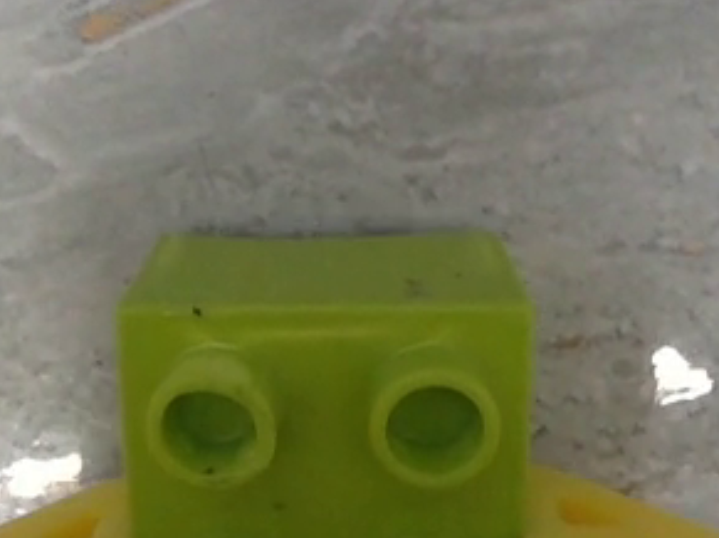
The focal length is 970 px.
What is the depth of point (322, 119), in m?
0.090
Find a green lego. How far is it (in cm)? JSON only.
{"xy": [327, 391], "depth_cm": 7.3}
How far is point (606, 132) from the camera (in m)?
0.089
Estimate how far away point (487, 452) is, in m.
0.071
